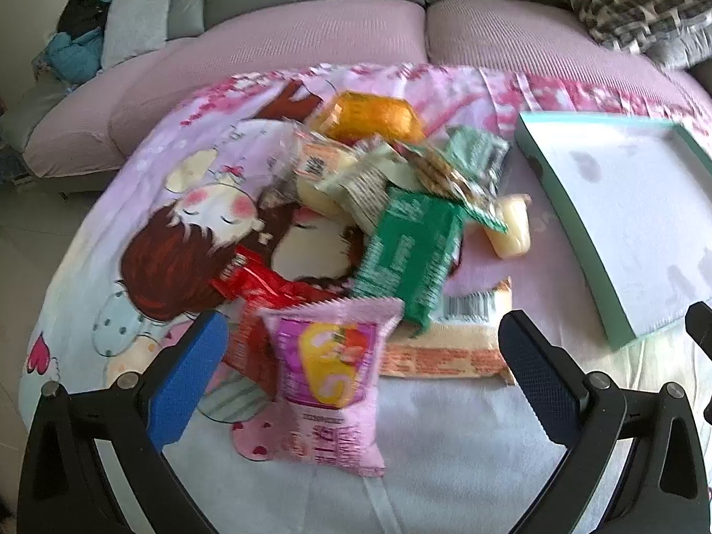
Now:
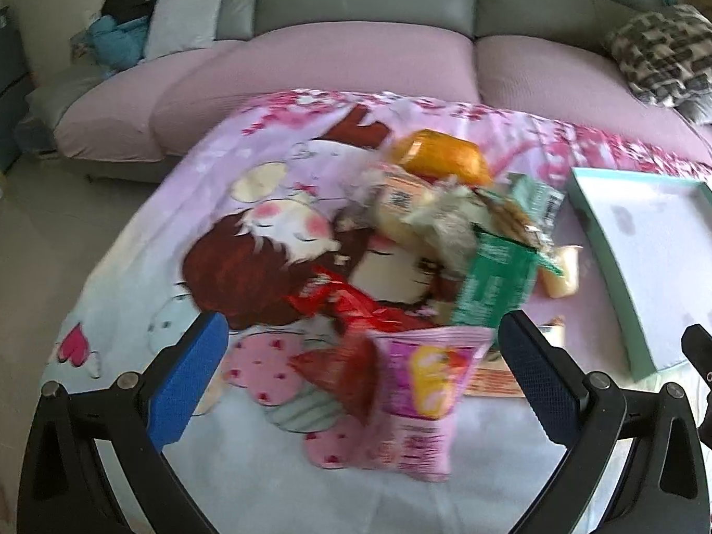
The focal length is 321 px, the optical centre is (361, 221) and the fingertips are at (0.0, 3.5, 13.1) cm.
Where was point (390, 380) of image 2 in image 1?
[283, 363]
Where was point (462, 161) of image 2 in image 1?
[390, 119]
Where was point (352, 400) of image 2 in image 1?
[265, 386]
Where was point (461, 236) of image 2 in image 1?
[376, 196]
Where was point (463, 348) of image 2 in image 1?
[367, 324]
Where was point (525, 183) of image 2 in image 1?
[464, 134]
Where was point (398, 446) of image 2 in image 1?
[306, 437]
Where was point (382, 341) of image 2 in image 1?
[272, 319]
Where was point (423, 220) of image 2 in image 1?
[337, 185]
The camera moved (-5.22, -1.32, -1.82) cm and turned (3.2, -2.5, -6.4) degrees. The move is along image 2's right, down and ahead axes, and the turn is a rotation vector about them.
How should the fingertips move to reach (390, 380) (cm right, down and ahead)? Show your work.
In image 1: (283, 363)
Lens distortion: too large to triangulate
Depth by eye ≈ 14.8 cm
Right of the camera ≈ 1.5 cm
Down from the camera ≈ 8.1 cm
From the fingertips = (right, down, depth) − fingertips = (1.5, 8.1, 14.8) − (0.0, 3.5, 13.1) = (1.5, 4.6, 1.7) cm
Would closing now pinch that exact spot? no
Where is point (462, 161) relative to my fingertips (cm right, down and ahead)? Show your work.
In image 1: (390, 119)
Lens distortion: too large to triangulate
Depth by eye ≈ 30.2 cm
Right of the camera ≈ 10.0 cm
Down from the camera ≈ -6.0 cm
From the fingertips = (right, down, depth) − fingertips = (10.0, -6.0, 30.2) − (0.0, 3.5, 13.1) = (10.0, -9.5, 17.1) cm
Would closing now pinch that exact spot? no
